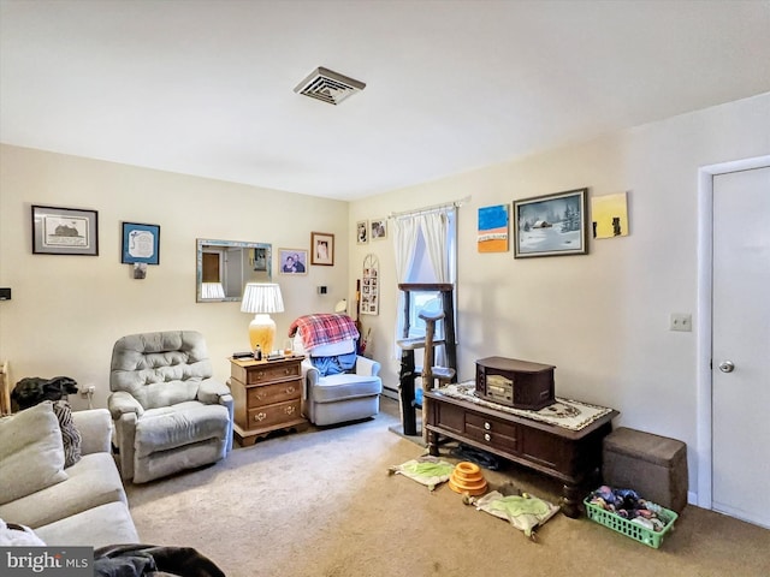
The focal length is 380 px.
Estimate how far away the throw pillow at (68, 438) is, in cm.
196.8
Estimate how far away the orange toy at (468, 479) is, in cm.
251.4
